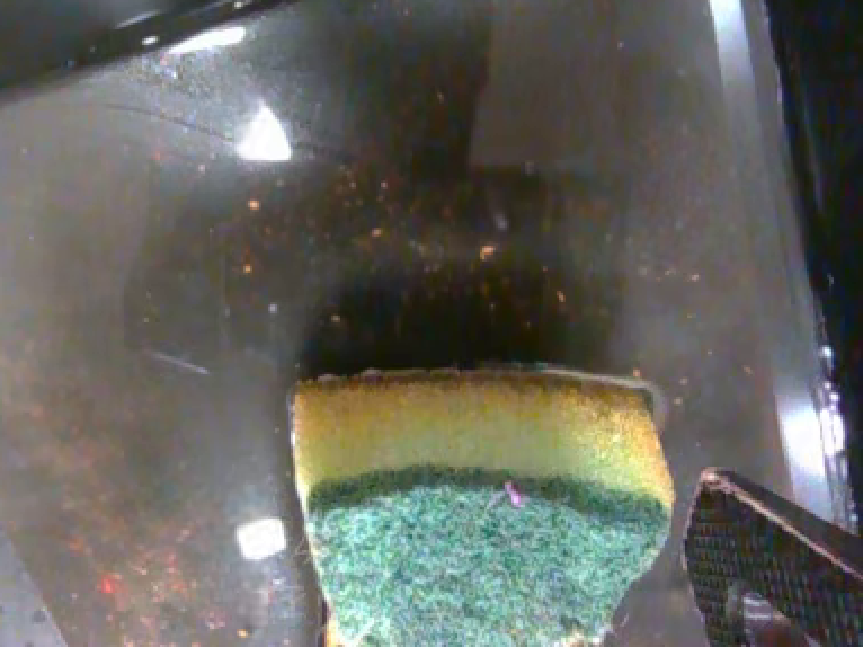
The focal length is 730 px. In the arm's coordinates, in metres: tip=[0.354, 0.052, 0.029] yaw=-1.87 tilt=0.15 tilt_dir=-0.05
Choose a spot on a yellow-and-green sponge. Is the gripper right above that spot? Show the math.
Yellow-and-green sponge: at (487, 499)
Spot straight below the gripper: (338, 424)
Error right in the image ≈ 0.022 m
Error up in the image ≈ -0.005 m
Image right, in the arm's axes = (cos(yaw), sin(yaw)) = (cos(-1.87), sin(-1.87)) = (-0.295, -0.956)
Image up, in the arm's axes = (-sin(yaw), cos(yaw)) = (0.956, -0.295)
Move = error right × image right + error up × image up = 0.022 × (-0.295, -0.956) + (-0.005) × (0.956, -0.295) = (-0.011, -0.020) m
New position = tip + move = (0.354, 0.052) + (-0.011, -0.020) = (0.343, 0.032) m
Distance to move = √((-0.011)² + (-0.020)²) = 0.023 m
Lined up (within 0.02 m)? 0.023 ≥ 0.02, so no
